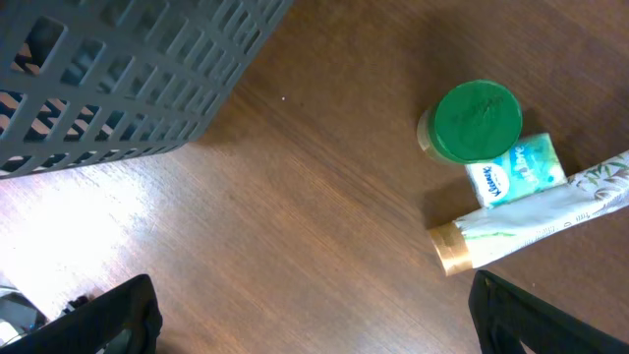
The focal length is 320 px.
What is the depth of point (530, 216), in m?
0.291
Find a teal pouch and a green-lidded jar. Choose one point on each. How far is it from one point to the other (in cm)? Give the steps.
Teal pouch: pixel (523, 172), depth: about 29.6 cm
Green-lidded jar: pixel (468, 128), depth: about 25.1 cm
Offset across the image: about 8.1 cm
Depth offset = 29.6 - 25.1 = 4.5 cm
Distance = sqrt(offset across the image^2 + depth offset^2) = sqrt(8.1^2 + 4.5^2) = 9.3 cm
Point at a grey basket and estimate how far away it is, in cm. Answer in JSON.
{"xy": [121, 68], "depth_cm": 18.7}
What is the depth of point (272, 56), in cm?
36.0
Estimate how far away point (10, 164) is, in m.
0.165
